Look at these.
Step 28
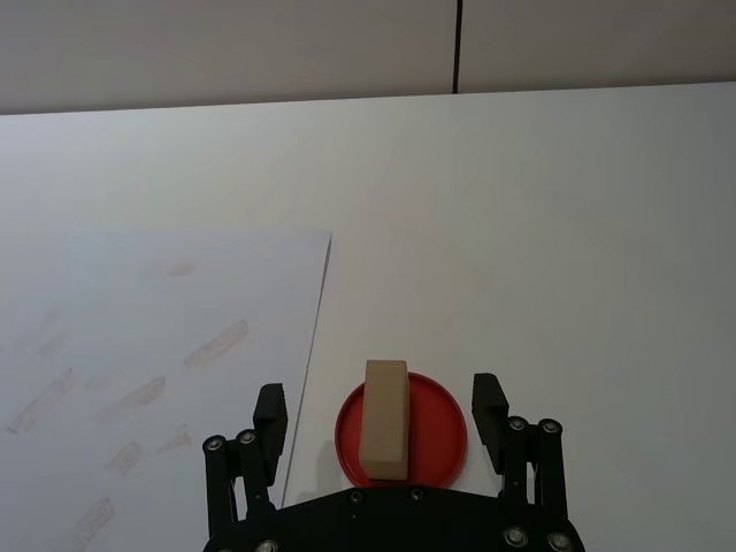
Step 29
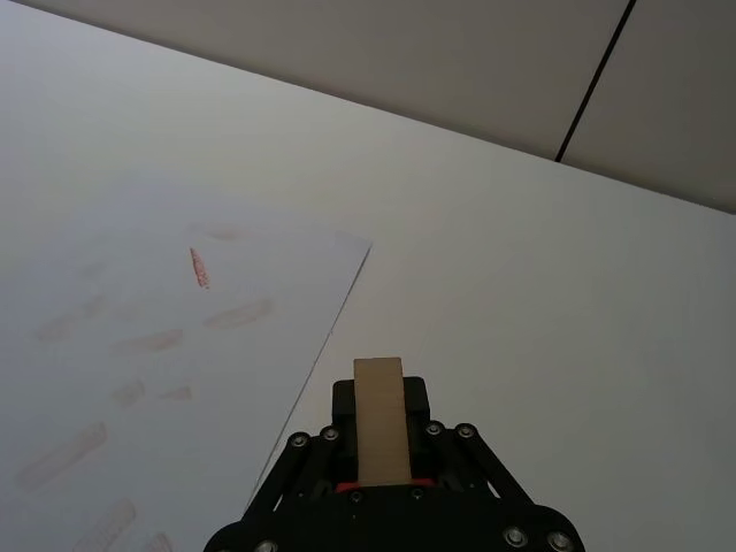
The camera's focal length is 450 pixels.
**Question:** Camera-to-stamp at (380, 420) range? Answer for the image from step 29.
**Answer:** That's 156mm.

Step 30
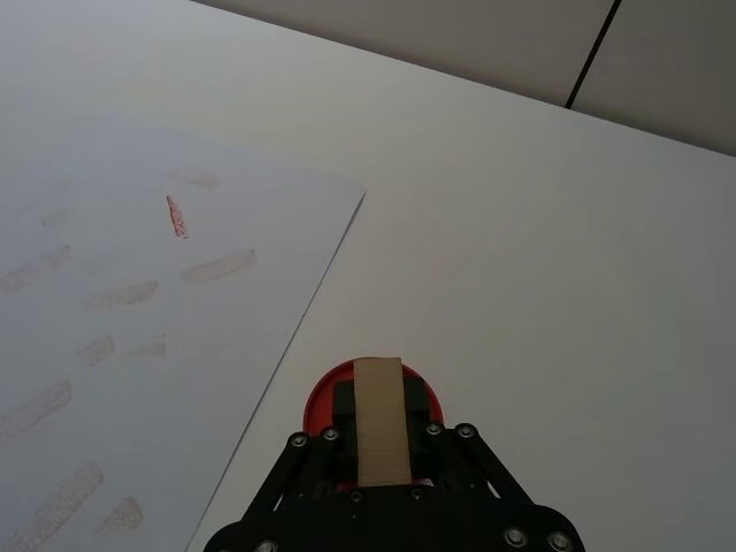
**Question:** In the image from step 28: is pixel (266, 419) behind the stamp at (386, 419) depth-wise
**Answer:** No.

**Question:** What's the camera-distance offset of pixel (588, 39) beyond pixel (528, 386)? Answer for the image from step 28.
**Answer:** My estimate is 125mm.

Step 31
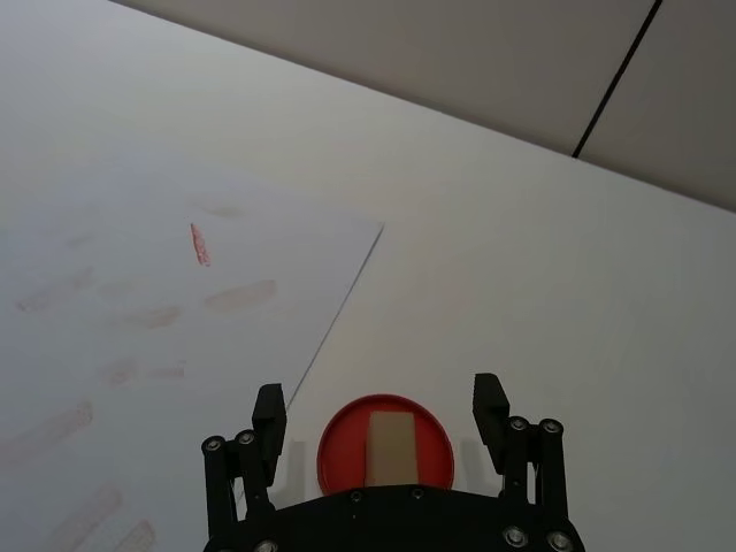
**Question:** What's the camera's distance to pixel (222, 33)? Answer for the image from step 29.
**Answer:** 447mm from the camera.

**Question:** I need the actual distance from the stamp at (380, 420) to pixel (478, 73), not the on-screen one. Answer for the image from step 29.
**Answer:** approx 327mm

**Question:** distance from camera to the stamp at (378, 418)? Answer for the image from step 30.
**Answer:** 158mm or so.

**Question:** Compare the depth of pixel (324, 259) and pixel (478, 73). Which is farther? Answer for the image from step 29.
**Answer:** Pixel (478, 73).

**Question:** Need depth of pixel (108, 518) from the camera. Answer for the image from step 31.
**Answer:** It's roughly 194mm from the lens.

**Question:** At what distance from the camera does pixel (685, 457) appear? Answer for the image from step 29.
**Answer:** Looks like 255mm.

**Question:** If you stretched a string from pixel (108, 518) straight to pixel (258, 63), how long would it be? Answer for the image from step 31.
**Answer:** roughly 381mm

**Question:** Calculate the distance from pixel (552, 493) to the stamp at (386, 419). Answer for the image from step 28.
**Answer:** 78mm or so.

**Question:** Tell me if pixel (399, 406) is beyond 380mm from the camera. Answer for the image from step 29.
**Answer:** No.

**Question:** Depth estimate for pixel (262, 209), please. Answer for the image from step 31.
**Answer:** Estimated at 316mm.

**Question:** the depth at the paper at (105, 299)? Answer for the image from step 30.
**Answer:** Looks like 245mm.

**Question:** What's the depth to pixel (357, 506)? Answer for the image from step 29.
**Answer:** It's 115mm away.

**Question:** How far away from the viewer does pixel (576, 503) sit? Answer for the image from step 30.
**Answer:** The camera is 207mm from pixel (576, 503).

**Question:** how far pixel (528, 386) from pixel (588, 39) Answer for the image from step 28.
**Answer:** Straight line: 300mm.

